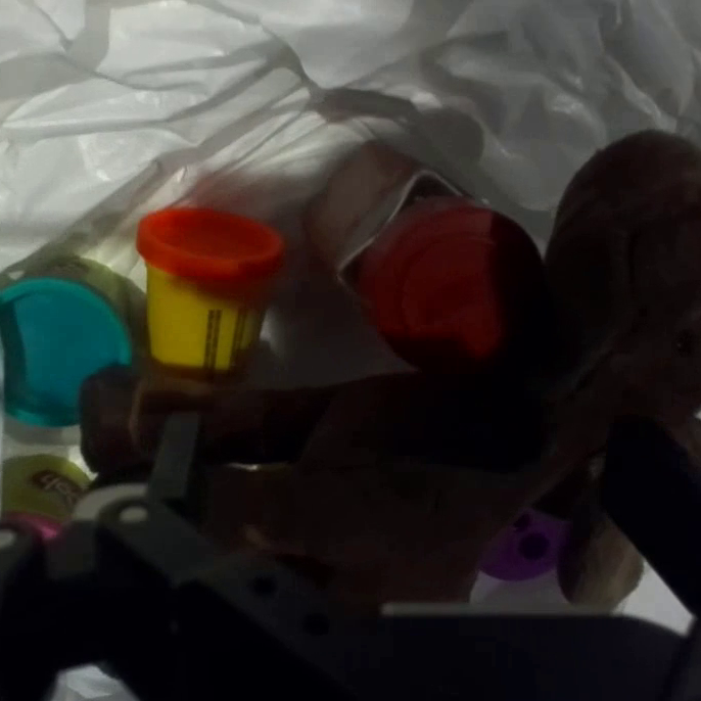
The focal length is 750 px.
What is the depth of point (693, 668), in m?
0.08
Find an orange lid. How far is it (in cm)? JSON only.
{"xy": [205, 244], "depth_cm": 25.4}
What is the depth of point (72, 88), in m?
0.20
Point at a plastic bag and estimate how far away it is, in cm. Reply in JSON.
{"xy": [101, 99], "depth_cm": 20.6}
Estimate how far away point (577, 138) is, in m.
0.23
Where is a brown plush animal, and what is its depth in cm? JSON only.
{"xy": [410, 459], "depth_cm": 16.8}
